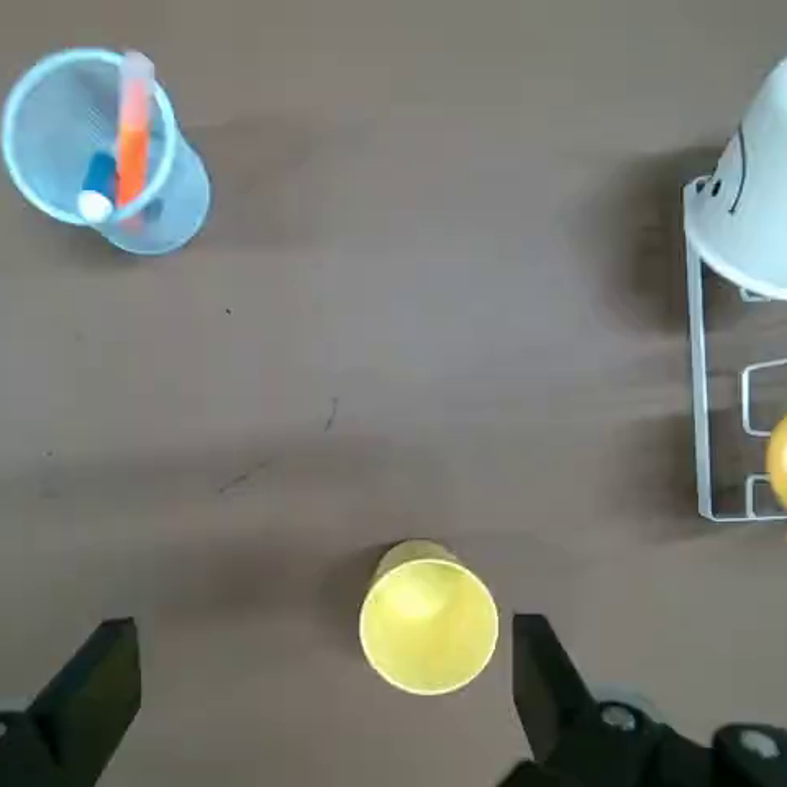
Operator: right of the claw: the yellow IKEA cup? Reply YES or NO.
Robot: YES
Operator: How far off is the yellow IKEA cup from whoever took this picture, in cm? A rough figure will do. Just the number.
Robot: 40
